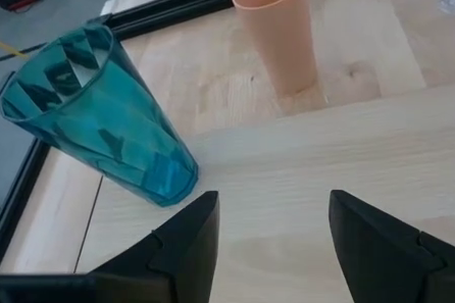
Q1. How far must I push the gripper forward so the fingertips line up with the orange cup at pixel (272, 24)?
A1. About 0.255 metres along the axis.

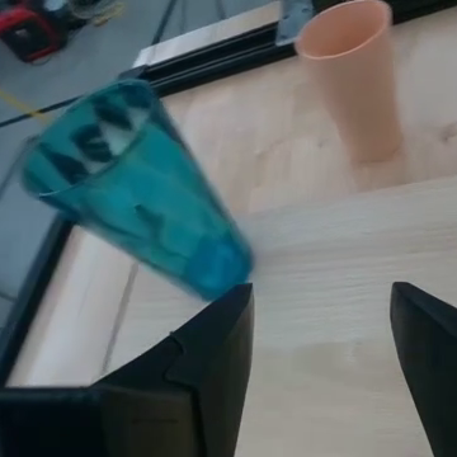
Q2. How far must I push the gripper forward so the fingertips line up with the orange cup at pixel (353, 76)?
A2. About 0.253 metres along the axis.

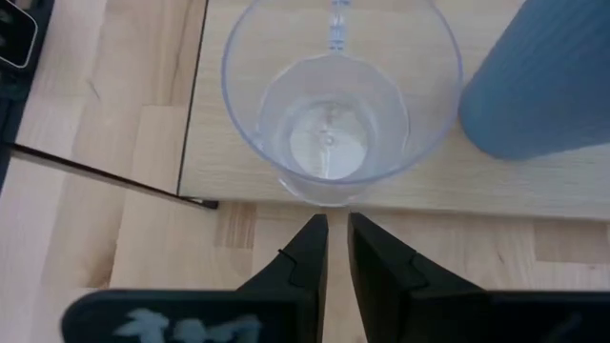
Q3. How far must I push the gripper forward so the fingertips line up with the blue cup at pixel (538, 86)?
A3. About 0.018 metres along the axis.

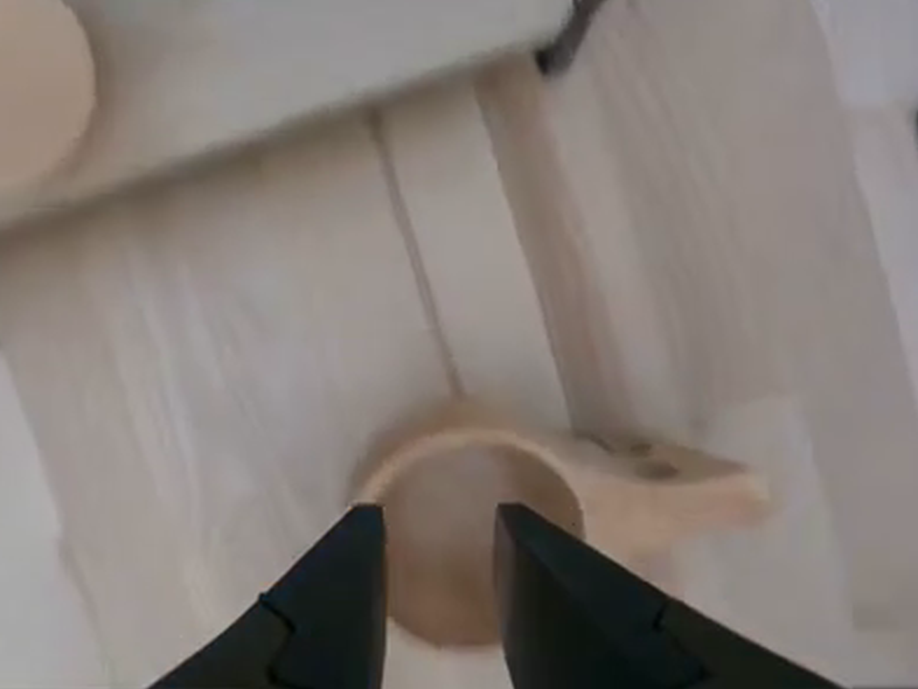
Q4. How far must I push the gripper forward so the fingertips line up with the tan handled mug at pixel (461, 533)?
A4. About 0.192 metres along the axis.

